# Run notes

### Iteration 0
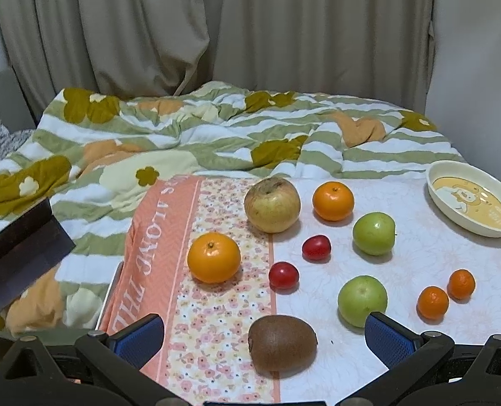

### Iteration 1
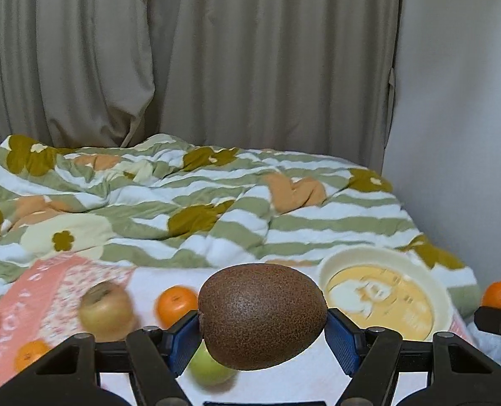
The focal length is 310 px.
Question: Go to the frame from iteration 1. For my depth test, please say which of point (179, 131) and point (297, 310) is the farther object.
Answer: As for point (179, 131) and point (297, 310), the farther away is point (179, 131).

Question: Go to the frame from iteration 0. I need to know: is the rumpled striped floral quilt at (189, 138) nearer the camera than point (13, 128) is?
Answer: Yes.

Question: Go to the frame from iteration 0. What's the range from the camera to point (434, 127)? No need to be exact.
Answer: Looking through the camera, point (434, 127) is about 1.19 meters away.

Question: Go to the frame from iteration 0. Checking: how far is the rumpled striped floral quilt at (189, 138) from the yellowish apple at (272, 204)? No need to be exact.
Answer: The Euclidean distance from the rumpled striped floral quilt at (189, 138) to the yellowish apple at (272, 204) measures 0.74 meters.

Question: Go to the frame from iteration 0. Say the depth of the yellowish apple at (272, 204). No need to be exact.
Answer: The yellowish apple at (272, 204) is at a depth of 0.37 meters.

